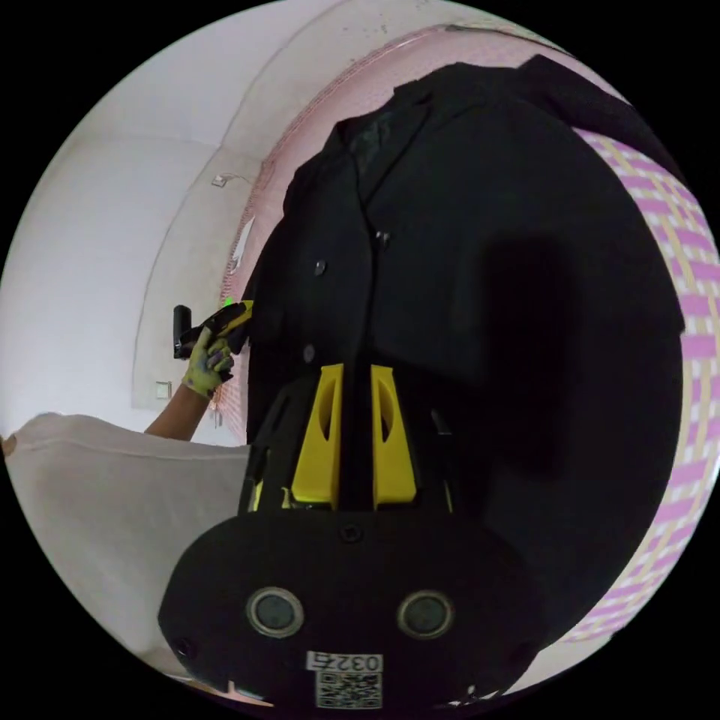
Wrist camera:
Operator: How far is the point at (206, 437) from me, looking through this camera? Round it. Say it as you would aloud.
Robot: One hundred eleven centimetres
